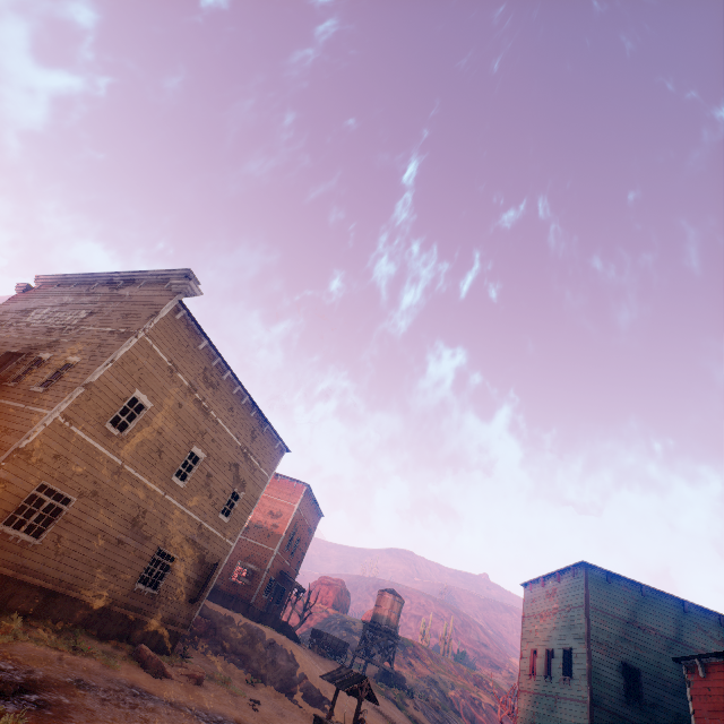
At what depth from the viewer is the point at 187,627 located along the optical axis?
17328 millimetres

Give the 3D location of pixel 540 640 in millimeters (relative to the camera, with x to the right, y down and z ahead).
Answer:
(10959, 17151, 22266)

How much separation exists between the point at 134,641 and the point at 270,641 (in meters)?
9.76

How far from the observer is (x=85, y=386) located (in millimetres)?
12508

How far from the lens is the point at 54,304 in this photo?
18.7 meters

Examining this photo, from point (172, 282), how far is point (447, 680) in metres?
49.0

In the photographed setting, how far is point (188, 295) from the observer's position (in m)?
15.9

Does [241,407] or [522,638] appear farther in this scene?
[522,638]

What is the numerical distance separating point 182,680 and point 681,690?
22431mm

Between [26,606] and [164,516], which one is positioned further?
[164,516]

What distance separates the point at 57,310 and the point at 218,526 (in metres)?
13.5

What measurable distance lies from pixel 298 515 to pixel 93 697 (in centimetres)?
2674

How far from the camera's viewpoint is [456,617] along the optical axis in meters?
73.4

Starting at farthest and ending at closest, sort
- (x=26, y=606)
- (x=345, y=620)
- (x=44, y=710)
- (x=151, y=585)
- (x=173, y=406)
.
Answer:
1. (x=345, y=620)
2. (x=151, y=585)
3. (x=173, y=406)
4. (x=26, y=606)
5. (x=44, y=710)

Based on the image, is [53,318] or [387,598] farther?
[387,598]

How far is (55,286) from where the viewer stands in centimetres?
2045

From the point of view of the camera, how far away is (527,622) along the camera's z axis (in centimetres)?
2442

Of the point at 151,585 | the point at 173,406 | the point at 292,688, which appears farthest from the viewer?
the point at 292,688

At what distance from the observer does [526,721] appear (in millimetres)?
20984

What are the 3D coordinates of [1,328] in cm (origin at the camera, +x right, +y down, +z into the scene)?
(-1812, -168, 1820)

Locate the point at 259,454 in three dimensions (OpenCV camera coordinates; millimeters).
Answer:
(-5988, 5392, 21172)

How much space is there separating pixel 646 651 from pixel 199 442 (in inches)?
959

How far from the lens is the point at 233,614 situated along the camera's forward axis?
78.7 feet
